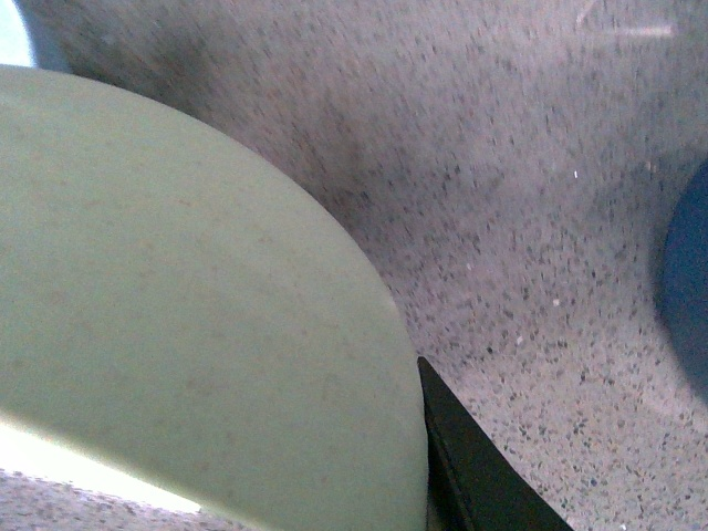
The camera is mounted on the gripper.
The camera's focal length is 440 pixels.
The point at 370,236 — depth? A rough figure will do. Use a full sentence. The camera is separated from the point at 370,236 by 193 mm.
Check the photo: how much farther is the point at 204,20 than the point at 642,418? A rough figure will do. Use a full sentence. Taking the point at 642,418 as the reference, the point at 204,20 is farther away by 27 mm.
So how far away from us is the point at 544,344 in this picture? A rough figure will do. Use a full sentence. Seen from the camera, the point at 544,344 lies at a depth of 183 mm.
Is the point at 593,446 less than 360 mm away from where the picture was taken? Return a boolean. True
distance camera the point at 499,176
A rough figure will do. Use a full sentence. The depth of the point at 499,176 is 188 mm.
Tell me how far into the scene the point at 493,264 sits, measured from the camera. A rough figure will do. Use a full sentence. The point at 493,264 has a depth from the camera of 187 mm.
